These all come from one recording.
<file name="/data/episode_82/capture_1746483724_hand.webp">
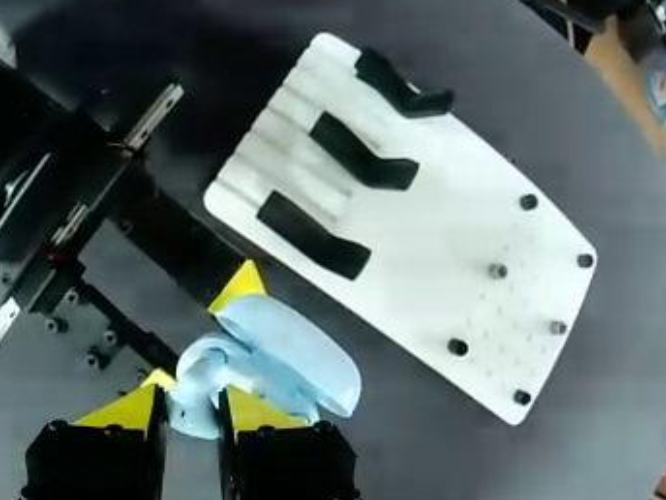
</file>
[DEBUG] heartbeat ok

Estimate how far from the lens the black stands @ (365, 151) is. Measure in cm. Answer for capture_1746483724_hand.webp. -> It's about 25.3 cm away.
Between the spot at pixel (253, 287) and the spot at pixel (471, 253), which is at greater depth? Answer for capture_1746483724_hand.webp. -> That would be the spot at pixel (471, 253).
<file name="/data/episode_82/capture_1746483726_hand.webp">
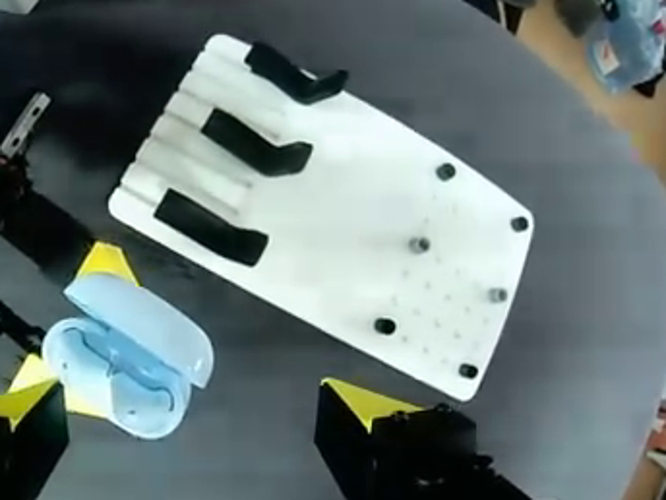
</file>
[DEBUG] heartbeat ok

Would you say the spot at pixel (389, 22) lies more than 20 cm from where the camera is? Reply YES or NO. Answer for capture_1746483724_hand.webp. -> YES.
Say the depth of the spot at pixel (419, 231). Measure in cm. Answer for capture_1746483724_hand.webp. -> Somewhere near 27.7 cm.
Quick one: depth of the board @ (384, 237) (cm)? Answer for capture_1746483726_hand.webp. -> Maybe 28.3 cm.
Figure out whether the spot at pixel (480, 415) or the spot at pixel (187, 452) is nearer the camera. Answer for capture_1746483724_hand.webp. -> That's the spot at pixel (187, 452).
